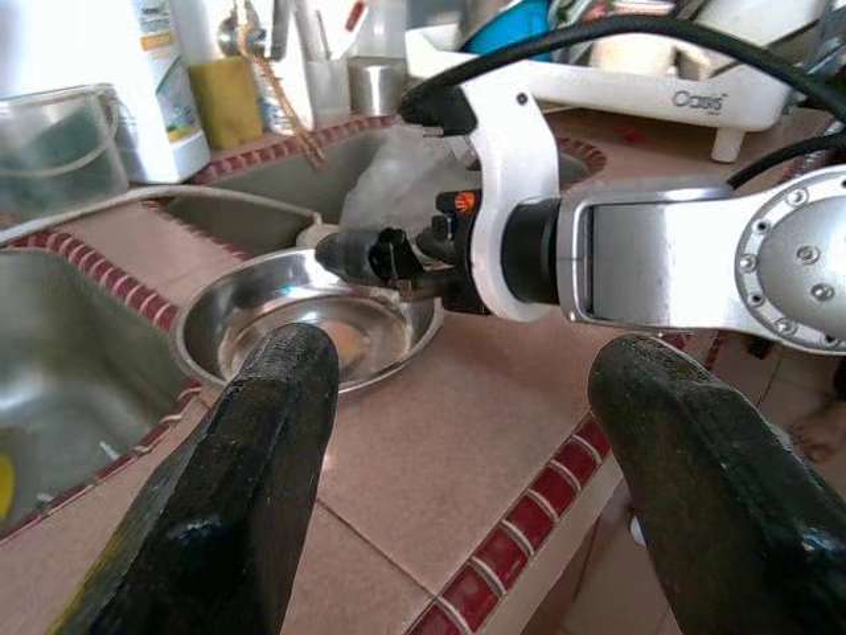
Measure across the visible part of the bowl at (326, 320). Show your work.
Real size ≈ 14.1 cm
Opposite edges: (180, 313), (440, 327)
Size in the image = √((440 − 180)² + (327 − 313)²) = 260 px
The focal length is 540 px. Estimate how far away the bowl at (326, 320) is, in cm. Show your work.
Distance = focal length × real size ÷ size in the image = 540 × 14.1 ÷ 260 = 29.3 cm
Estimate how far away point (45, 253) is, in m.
0.44
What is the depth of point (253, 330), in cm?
31.9
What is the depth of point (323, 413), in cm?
9.4
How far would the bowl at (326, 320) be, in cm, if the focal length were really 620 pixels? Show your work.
Distance = focal length × real size ÷ size in the image = 620 × 14.1 ÷ 260 = 33.6 cm
